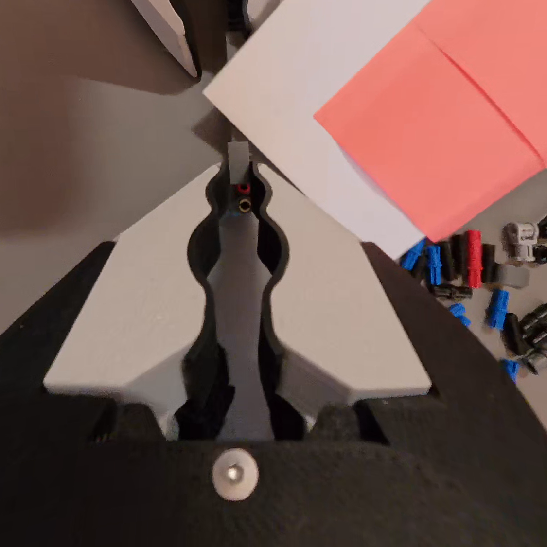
Depth to the surface at 503,228, please. (Unit: cm) Answer in JSON.
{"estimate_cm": 17.3}
Depth to the surface at 9,321, please. (Unit: cm) Answer in JSON.
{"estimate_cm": 16.3}
Depth to the surface at 259,287, please. (Unit: cm) Answer in JSON.
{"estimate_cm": 16.9}
Depth to the surface at 546,392, please. (Unit: cm) Answer in JSON.
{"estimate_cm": 18.3}
Depth to the surface at 255,458, please. (Unit: cm) Answer in JSON.
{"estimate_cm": 5.7}
Depth to the surface at 138,367, please. (Unit: cm) Answer in JSON.
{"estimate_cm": 6.8}
